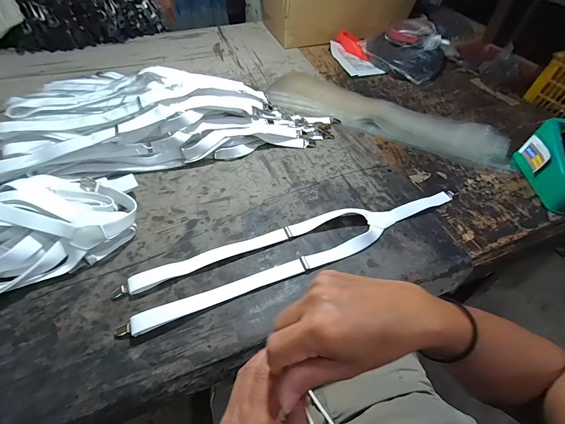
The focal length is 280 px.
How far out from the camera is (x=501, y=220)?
1.875ft

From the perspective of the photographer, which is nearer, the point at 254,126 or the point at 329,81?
the point at 254,126

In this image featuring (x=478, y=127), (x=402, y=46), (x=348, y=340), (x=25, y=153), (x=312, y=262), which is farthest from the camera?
(x=402, y=46)

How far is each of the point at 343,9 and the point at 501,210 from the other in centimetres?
89.5

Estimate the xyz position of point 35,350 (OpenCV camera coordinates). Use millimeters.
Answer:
(-353, 198, 404)

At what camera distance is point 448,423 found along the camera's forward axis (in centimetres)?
41.1

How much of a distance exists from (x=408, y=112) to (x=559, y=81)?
37.4 centimetres

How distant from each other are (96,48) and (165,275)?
1.004m

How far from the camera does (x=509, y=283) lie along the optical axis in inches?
50.83

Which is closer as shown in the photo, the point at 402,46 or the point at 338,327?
the point at 338,327

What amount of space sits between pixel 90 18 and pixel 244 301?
112.4cm

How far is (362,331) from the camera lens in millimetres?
196

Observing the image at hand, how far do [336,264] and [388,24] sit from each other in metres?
0.949

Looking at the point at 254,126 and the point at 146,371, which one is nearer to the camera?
the point at 146,371

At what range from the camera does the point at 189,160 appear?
2.120ft

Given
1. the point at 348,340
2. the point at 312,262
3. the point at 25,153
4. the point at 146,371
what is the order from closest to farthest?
1. the point at 348,340
2. the point at 146,371
3. the point at 312,262
4. the point at 25,153

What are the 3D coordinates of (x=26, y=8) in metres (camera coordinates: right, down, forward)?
(-0.806, -0.642, 0.887)

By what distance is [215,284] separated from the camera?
476 mm

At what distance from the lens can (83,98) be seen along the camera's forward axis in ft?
2.105

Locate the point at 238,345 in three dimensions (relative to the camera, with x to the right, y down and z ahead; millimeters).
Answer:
(-65, 198, 416)

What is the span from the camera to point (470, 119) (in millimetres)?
787

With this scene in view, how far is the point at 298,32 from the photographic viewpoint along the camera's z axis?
3.467ft

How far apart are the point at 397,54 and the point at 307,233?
0.745 meters
